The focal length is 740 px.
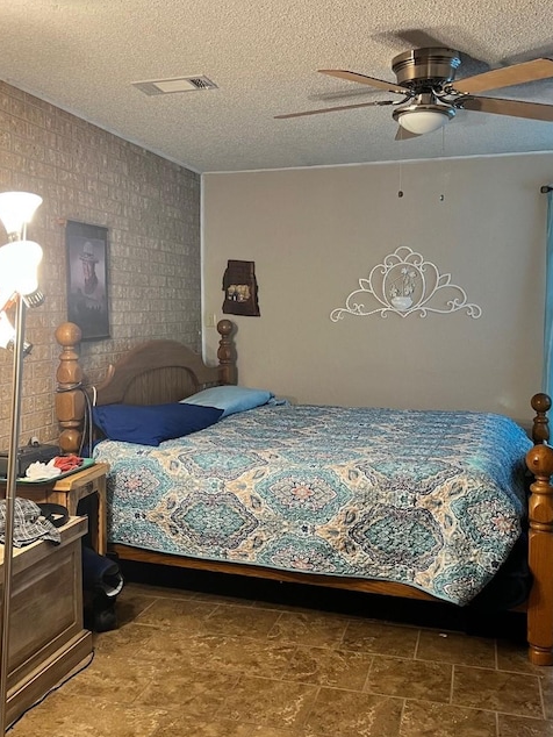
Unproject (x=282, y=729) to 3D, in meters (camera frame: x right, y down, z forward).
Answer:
(0.02, 1.18, 2.41)

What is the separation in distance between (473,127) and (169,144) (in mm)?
1809

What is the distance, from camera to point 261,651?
296 centimetres

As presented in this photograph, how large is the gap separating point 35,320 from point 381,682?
2.22 metres

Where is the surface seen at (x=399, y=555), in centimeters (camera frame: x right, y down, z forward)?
(50, 77, 304)

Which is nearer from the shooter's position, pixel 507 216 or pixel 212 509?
pixel 212 509

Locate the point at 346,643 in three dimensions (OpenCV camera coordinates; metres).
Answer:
(0.29, 1.14, 3.04)

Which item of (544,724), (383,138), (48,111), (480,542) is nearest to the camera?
(544,724)

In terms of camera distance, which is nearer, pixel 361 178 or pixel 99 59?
pixel 99 59

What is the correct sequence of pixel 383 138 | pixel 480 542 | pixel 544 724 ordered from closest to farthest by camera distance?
pixel 544 724 → pixel 480 542 → pixel 383 138

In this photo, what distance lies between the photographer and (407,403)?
5.25m

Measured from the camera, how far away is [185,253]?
17.2 feet

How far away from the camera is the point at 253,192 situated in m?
5.42

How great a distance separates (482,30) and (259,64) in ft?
2.94

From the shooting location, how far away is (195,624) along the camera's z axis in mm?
3198

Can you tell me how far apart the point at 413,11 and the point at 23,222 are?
4.99ft

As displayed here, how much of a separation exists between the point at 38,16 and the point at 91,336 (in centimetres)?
179

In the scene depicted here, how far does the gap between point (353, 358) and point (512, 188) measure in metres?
1.56

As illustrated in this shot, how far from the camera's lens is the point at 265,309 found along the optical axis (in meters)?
5.49

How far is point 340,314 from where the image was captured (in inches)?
210

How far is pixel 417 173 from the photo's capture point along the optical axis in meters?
5.10

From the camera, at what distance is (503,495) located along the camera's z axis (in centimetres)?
294

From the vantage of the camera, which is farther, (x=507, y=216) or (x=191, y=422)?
(x=507, y=216)
